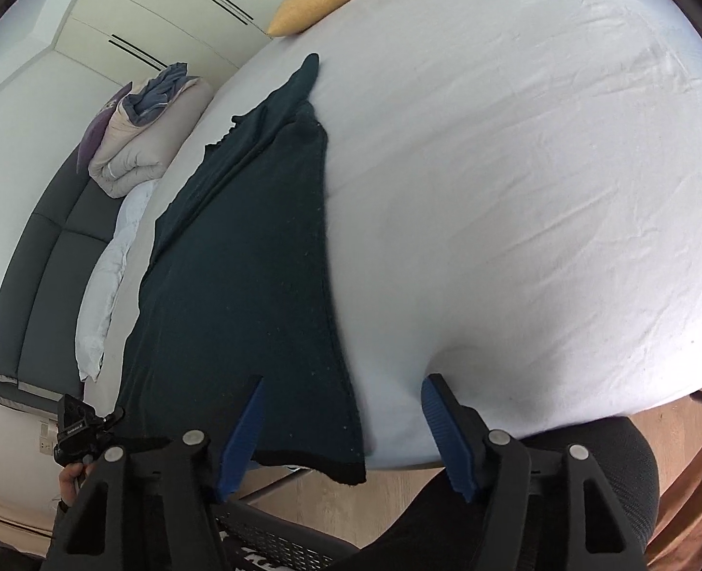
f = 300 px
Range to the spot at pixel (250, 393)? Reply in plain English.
The distance from the camera to the spot at pixel (250, 393) comes out to 0.093m.
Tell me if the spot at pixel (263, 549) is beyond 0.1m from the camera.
Yes.
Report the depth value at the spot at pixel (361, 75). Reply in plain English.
From the look of it, the spot at pixel (361, 75) is 0.228m from the camera.
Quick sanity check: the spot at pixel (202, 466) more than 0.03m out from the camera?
Yes.
